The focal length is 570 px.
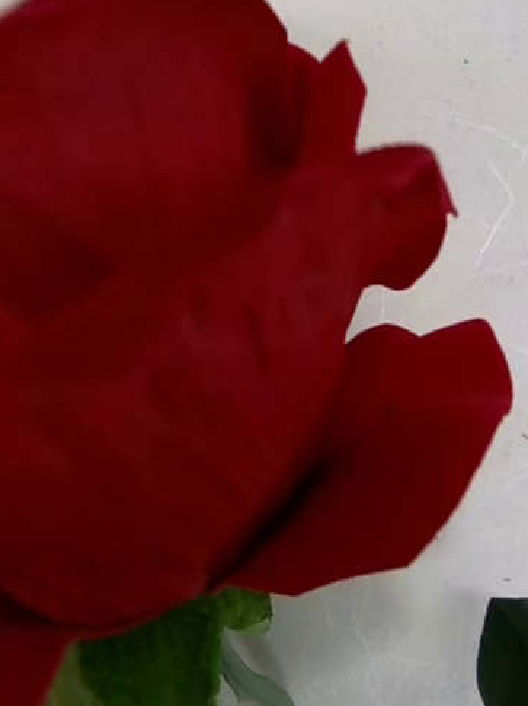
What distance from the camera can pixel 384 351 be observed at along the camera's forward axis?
7.4 centimetres

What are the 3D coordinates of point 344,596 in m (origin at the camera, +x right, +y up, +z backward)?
(0.016, -0.048, -0.115)

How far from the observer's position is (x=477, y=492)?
116 mm

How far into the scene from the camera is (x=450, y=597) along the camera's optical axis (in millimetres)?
118

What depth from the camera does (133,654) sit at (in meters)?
0.064

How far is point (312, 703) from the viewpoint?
0.117 metres

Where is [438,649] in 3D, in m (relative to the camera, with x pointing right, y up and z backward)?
(0.036, -0.061, -0.120)

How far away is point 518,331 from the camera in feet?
0.365

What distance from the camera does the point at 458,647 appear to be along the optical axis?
12.1 cm

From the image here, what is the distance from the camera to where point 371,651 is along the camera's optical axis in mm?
118

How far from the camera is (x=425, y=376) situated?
73 mm
